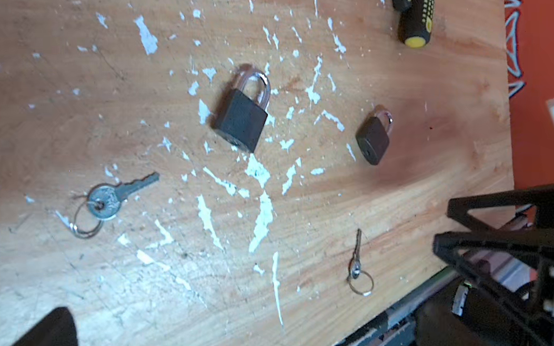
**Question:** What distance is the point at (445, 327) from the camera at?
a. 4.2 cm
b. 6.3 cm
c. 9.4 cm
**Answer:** c

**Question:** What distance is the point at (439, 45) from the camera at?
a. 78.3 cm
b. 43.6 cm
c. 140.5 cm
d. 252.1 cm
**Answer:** b

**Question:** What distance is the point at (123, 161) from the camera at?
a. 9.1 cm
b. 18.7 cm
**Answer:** b

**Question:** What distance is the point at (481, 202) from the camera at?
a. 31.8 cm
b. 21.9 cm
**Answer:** a

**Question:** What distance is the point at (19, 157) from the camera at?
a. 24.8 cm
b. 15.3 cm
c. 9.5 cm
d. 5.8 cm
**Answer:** b

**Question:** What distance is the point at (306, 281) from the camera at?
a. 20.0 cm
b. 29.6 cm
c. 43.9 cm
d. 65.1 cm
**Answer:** b

